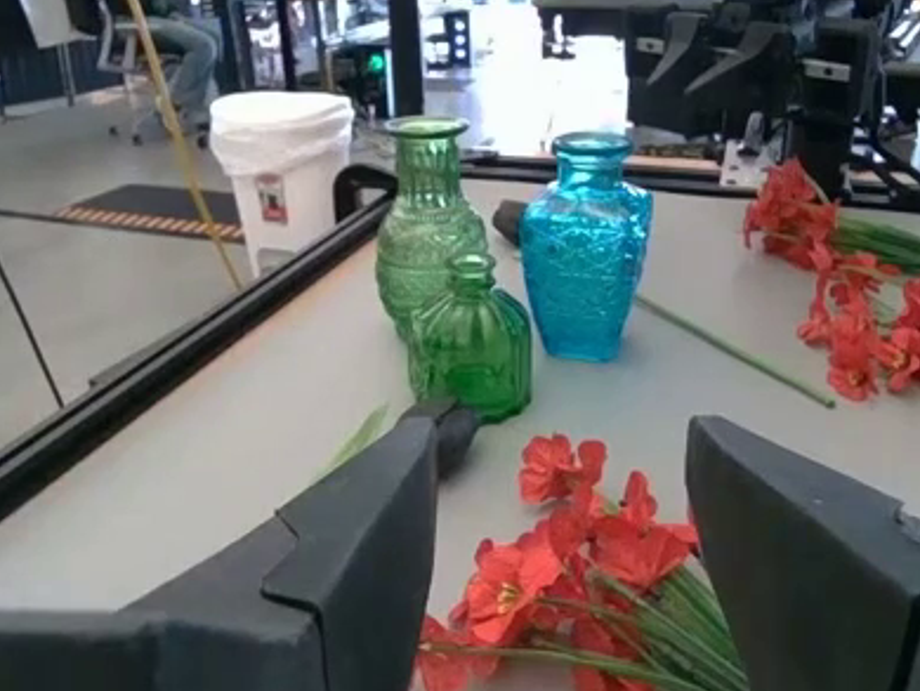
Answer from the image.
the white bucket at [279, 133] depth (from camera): 205.5 centimeters
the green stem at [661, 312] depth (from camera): 51.6 centimeters
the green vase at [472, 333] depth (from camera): 39.4 centimeters
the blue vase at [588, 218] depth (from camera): 42.1 centimeters
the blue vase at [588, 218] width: 7.1 centimeters
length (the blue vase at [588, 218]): 13.3 centimeters
